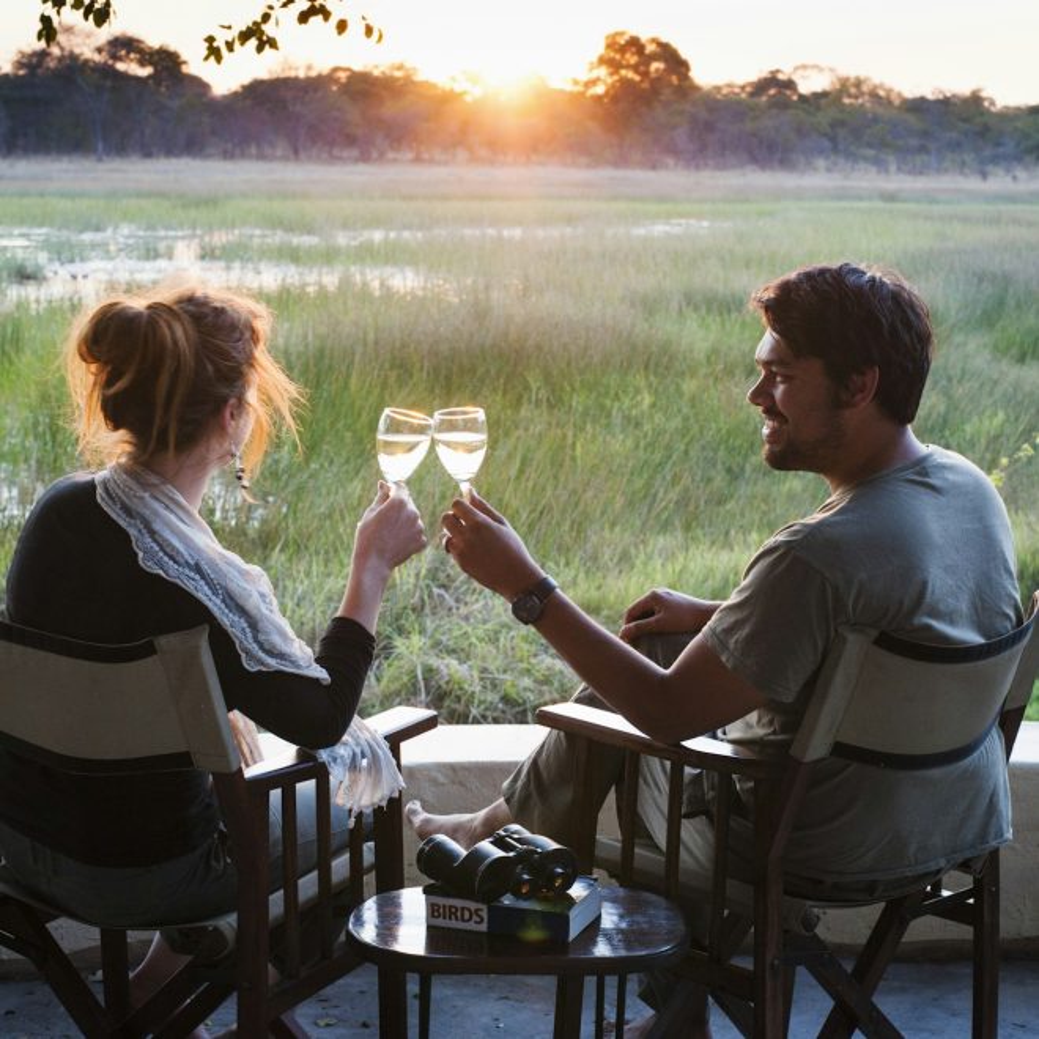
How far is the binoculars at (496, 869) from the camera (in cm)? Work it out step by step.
Edge pixels: (419, 871), (574, 858)
Real size ≈ 17.8 cm
Apparent size = √((574 - 419)² + (871 - 858)²) = 156 px
Focal length ≈ 1800 px
Distance from the camera = focal length · real size / apparent size = 1800 · 17.8 / 156 = 205.4 cm
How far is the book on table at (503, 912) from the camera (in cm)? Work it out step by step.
Edge pixels: (426, 919), (601, 909)
Real size ≈ 19.8 cm
Apparent size = √((601 - 426)² + (919 - 909)²) = 175 px
Distance from the camera = focal length · real size / apparent size = 1800 · 19.8 / 175 = 203.7 cm
